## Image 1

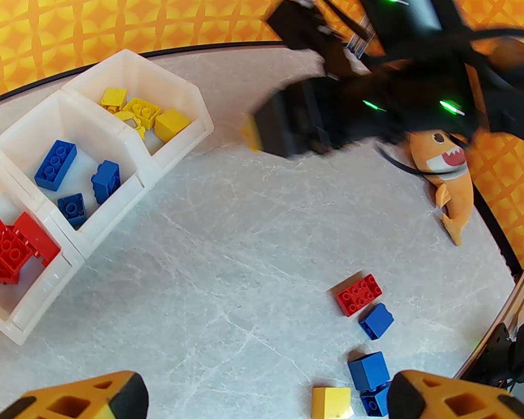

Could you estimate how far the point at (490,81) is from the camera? 14.7 centimetres
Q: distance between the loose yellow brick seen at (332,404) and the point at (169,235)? 26.2 centimetres
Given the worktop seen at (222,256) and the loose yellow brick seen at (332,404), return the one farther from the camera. The worktop
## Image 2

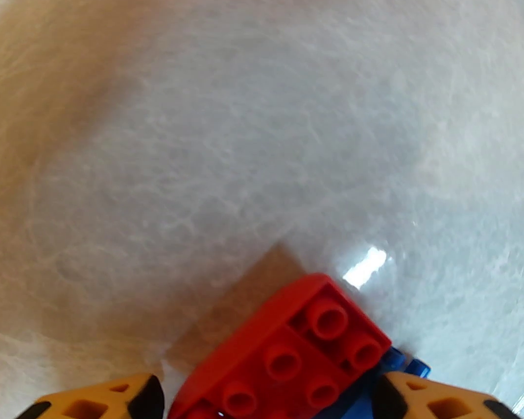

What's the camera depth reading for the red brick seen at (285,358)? 8.0 centimetres
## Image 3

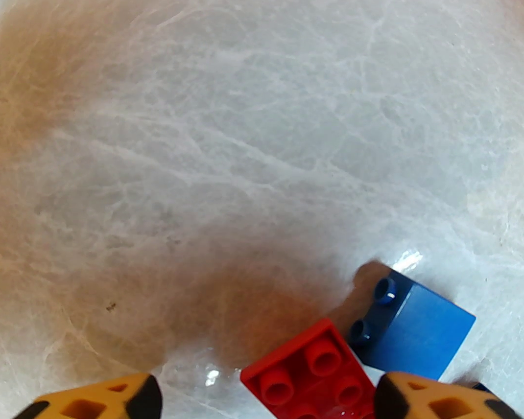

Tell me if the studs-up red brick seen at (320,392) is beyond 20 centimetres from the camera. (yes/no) No
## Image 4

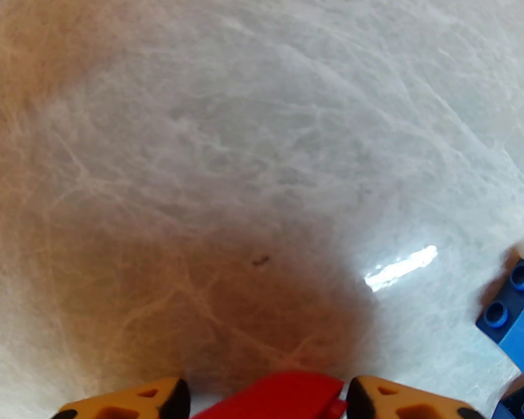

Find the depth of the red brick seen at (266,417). 7.1 centimetres
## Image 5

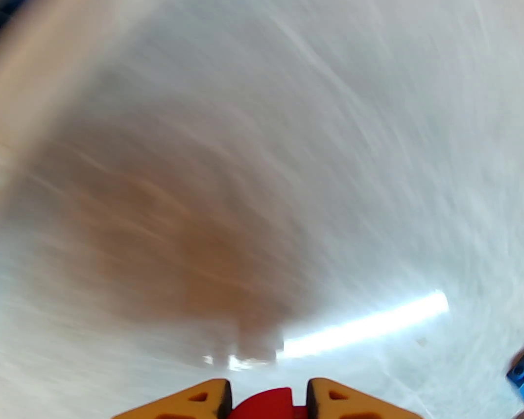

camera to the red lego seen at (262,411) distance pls 7.2 centimetres
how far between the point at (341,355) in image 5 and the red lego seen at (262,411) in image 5 6.1 centimetres
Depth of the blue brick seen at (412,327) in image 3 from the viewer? 9.3 centimetres
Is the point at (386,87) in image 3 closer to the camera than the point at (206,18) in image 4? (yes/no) No
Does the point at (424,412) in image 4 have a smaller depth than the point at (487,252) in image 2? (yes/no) Yes
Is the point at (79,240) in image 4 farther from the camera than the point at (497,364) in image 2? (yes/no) No
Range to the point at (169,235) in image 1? 37.1 centimetres
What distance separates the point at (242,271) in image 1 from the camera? 37.6 centimetres
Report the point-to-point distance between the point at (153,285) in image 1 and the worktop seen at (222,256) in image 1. 8.8 centimetres
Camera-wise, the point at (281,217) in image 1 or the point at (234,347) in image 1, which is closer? The point at (234,347) in image 1
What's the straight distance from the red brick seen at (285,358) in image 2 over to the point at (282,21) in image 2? 10.0 centimetres
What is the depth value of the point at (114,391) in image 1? 6.9 centimetres
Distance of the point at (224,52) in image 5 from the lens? 10.6 centimetres
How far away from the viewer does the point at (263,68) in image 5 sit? 10.8 centimetres
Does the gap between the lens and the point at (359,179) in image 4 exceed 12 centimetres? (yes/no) No
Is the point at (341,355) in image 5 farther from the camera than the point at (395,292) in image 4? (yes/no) Yes
